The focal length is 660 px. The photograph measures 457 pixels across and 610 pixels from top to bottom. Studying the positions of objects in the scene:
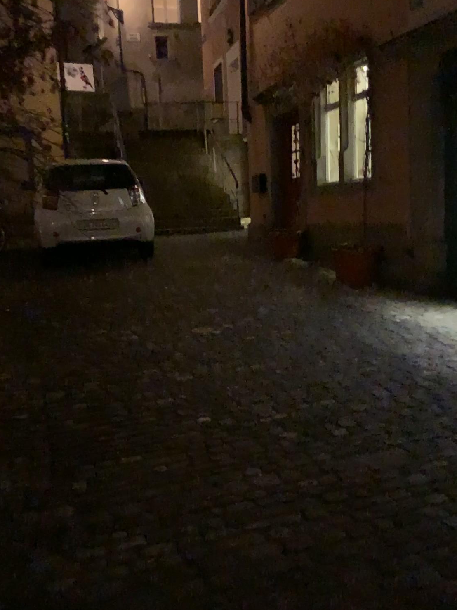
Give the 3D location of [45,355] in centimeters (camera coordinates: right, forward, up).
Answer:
(-135, 483, -38)

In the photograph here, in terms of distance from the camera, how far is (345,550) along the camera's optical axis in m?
2.30

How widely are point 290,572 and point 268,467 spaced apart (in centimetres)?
81

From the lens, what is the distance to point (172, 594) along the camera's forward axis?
211 cm

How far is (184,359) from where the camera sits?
15.2 feet

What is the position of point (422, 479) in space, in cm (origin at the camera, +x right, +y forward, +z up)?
(82, 277, -73)

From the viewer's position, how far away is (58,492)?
2874 mm

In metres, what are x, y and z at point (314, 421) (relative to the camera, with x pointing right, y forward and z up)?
(0.46, 3.47, -0.61)

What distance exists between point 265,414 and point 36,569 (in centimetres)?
161

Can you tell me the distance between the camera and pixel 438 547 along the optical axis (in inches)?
89.9

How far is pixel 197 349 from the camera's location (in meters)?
4.82

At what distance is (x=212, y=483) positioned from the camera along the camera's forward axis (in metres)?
2.88

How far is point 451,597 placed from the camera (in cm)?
202

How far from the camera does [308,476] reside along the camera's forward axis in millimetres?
2873
